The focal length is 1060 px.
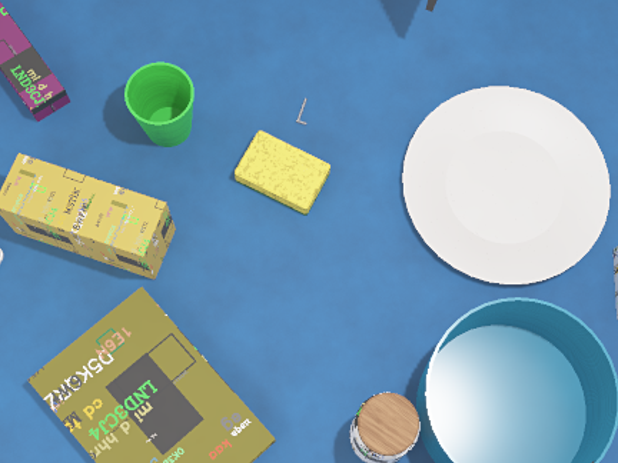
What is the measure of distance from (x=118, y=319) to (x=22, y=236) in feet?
0.51

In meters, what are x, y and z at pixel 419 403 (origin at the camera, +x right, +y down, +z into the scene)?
(0.118, 0.183, 1.129)

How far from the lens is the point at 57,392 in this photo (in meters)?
1.15

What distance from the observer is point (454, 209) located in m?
1.24

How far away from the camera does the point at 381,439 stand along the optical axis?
105.4 centimetres

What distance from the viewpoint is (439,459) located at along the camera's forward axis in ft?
3.65

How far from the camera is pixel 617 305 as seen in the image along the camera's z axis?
1206mm

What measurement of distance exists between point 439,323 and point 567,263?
0.536ft

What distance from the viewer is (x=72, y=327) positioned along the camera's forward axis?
1196mm

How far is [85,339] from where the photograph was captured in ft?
3.83

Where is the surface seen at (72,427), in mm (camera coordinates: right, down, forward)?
(-247, 206, 1141)

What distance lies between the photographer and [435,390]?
3.862 feet

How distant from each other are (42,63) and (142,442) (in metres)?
0.45
